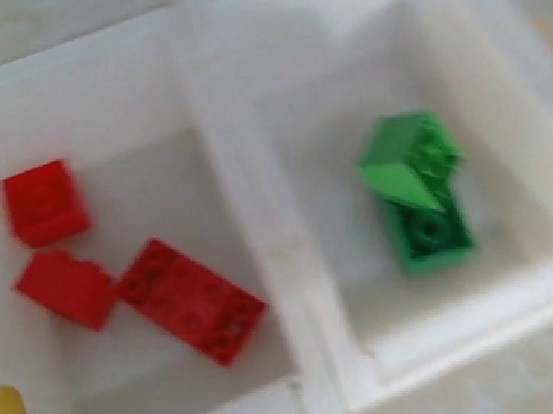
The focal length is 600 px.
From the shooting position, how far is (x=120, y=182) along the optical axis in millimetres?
312

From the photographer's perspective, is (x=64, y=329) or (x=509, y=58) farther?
(x=64, y=329)

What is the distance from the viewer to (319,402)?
0.730 feet

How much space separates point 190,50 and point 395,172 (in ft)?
0.32

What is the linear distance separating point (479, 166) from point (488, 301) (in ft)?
0.27

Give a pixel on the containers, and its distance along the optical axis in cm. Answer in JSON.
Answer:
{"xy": [333, 382], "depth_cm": 22.0}

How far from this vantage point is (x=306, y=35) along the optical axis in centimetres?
29.5

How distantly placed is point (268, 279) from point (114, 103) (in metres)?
0.13

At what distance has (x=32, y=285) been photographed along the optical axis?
259mm

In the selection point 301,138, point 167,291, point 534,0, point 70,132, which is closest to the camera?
point 167,291

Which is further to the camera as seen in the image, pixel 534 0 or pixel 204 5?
pixel 534 0

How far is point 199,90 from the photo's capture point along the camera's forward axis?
24.0 cm

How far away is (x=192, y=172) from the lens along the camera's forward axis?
31.0cm

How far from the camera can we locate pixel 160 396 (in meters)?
0.27

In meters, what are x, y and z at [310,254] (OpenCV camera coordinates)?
(0.012, 0.016, 0.207)

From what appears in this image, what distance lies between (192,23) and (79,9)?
0.15m

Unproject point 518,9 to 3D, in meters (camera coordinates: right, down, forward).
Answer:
(0.102, -0.083, 0.245)

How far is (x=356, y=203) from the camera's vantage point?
0.30m
